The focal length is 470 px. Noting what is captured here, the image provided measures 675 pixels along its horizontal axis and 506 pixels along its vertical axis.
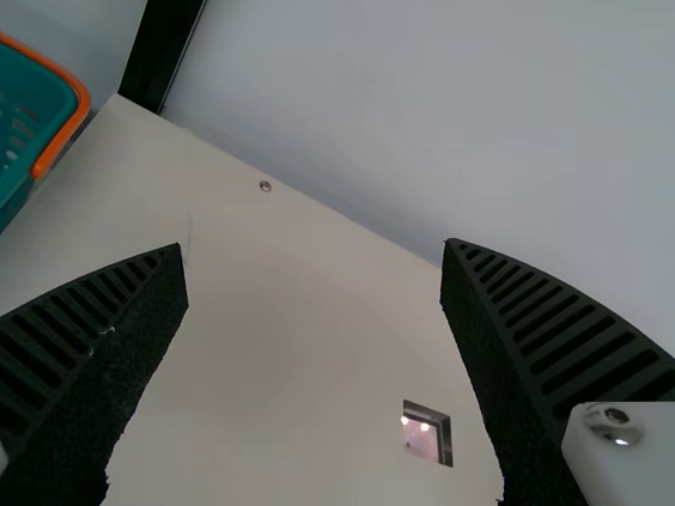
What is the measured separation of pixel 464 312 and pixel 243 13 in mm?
409

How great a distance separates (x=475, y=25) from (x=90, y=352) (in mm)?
451

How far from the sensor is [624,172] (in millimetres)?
531

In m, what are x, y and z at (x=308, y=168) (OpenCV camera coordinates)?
(-0.034, -0.099, 0.548)

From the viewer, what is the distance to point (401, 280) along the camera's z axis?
0.552 m

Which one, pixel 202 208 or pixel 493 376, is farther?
pixel 202 208

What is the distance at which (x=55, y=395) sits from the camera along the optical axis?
0.078m

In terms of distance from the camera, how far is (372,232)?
567mm

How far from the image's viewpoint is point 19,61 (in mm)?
347

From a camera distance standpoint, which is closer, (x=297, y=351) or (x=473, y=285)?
(x=473, y=285)

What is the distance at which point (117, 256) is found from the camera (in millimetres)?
368

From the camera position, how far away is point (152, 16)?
1.289 feet

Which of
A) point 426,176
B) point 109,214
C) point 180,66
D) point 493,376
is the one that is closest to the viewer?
point 493,376

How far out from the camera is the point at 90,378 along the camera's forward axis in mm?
87

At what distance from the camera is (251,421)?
14.23 inches

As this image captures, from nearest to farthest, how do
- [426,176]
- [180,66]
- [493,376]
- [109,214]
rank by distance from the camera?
[493,376] → [109,214] → [180,66] → [426,176]

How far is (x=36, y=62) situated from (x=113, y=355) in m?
0.358

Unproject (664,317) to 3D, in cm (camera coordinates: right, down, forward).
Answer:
(49.1, 9.7, 68.3)

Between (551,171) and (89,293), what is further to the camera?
(551,171)

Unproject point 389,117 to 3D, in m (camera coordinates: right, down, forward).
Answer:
(0.056, -0.145, 0.500)

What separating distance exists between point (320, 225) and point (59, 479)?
1.474 feet

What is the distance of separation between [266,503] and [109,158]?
0.311 meters

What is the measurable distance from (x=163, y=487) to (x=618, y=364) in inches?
12.10
